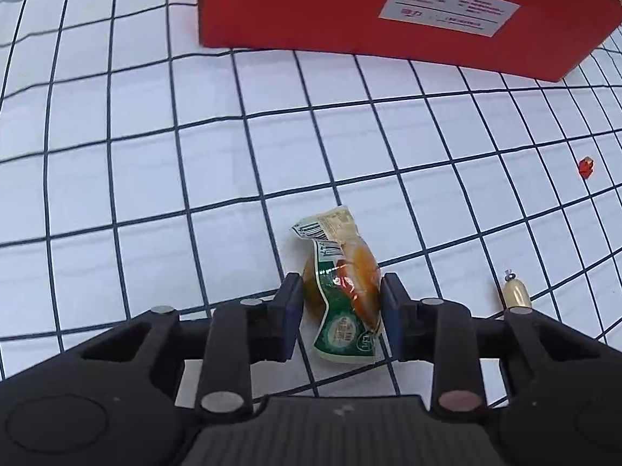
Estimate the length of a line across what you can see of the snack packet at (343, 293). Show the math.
Actual size: about 6.2 cm
Opposite edges: (329, 210), (355, 362)
Apparent size = sqrt((355 - 329)^2 + (362 - 210)^2) = 154 px
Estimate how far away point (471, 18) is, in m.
0.219
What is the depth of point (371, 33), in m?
0.229
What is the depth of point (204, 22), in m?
0.203
